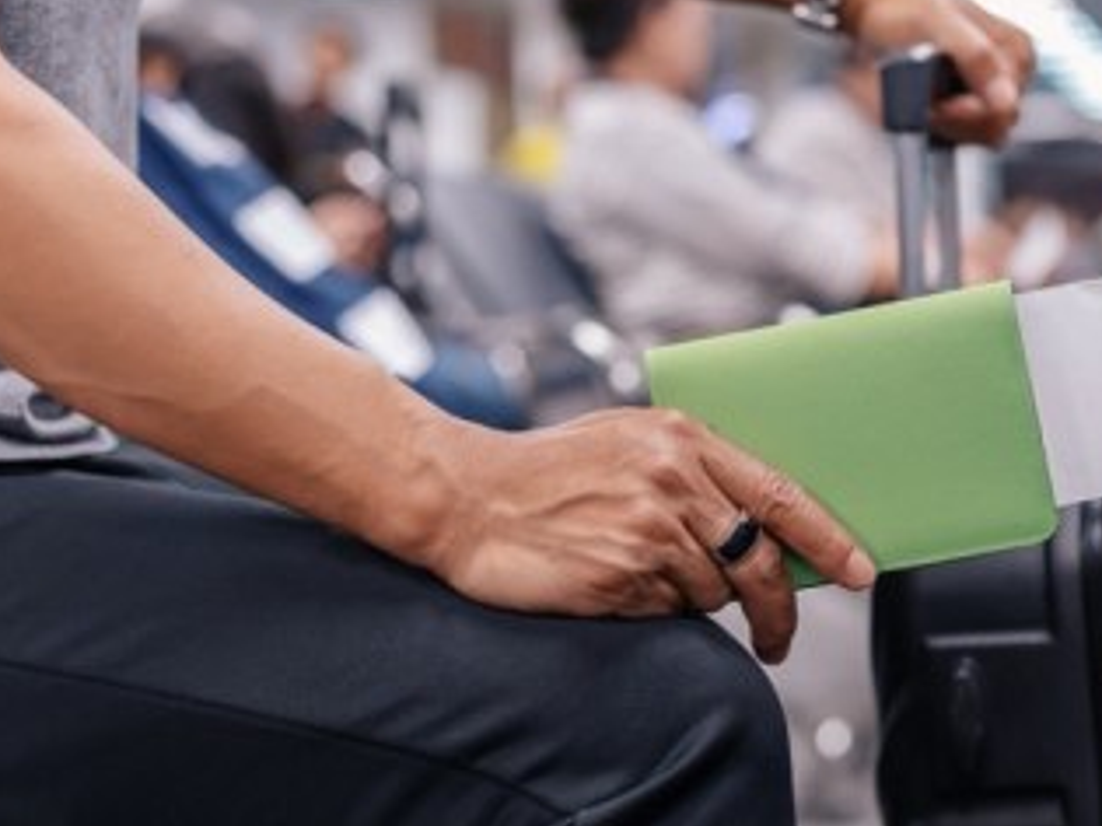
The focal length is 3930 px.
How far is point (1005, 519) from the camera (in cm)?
141.3
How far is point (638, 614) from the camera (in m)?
1.396
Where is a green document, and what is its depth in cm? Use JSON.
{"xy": [886, 421], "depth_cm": 141.2}
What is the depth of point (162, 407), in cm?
136.3
